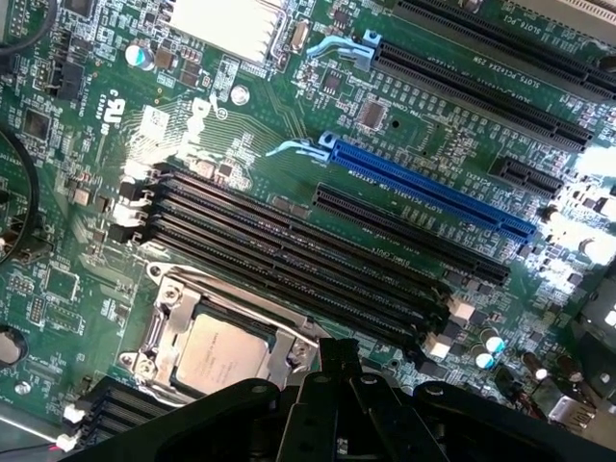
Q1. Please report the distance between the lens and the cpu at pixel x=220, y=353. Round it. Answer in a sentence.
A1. The depth at the cpu at pixel x=220, y=353 is 7 inches.

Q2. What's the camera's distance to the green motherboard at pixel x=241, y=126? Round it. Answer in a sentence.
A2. The estimated depth of the green motherboard at pixel x=241, y=126 from the camera is 6 inches.

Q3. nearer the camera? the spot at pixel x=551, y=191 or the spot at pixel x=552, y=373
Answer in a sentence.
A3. In this photo, of the spot at pixel x=551, y=191 and the spot at pixel x=552, y=373, the one closer to the camera is the spot at pixel x=551, y=191.

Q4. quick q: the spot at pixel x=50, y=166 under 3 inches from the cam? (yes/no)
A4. no

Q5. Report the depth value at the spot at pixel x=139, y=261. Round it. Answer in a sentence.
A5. The spot at pixel x=139, y=261 has a depth from the camera of 7 inches.

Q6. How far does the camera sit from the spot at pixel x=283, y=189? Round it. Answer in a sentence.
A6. The camera is separated from the spot at pixel x=283, y=189 by 7 inches.

